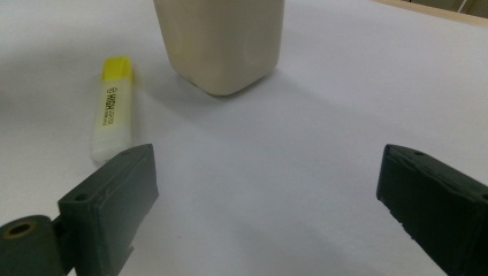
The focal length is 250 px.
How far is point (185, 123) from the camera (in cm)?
18.7
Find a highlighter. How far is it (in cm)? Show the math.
Pixel: (112, 108)
Edges: (95, 110), (131, 111)
Size in the image = sqrt((131 - 95)^2 + (111 - 110)^2) = 36 px
Physical size ≈ 2.5 cm
Depth = focal length * physical size / size in the image = 250 * 2.5 / 36 = 17.4 cm
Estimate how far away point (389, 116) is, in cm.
18.7
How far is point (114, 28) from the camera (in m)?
0.307
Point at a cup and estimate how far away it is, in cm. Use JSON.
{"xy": [222, 39], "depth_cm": 16.4}
